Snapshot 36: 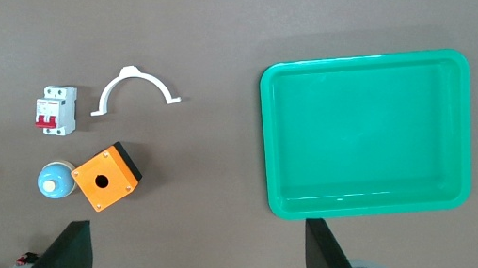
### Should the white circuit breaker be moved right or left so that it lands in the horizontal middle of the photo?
right

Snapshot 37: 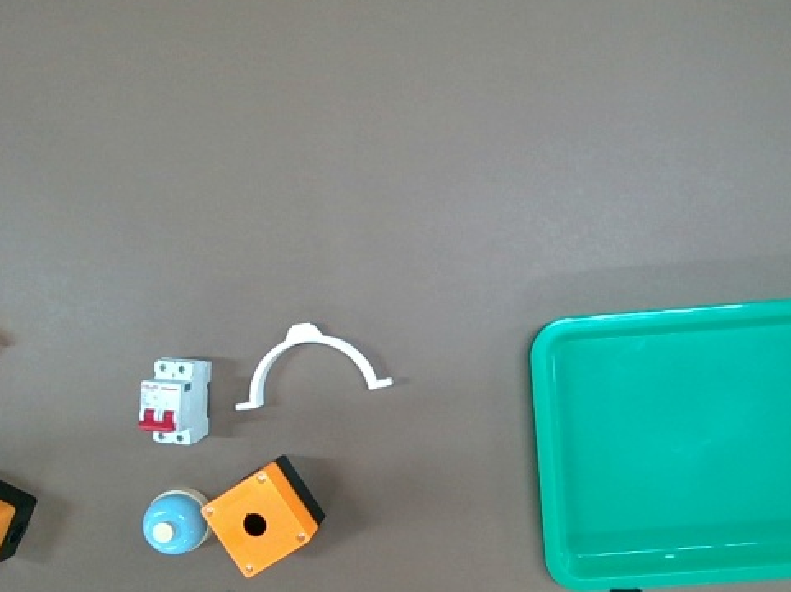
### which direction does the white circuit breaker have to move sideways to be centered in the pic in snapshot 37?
right

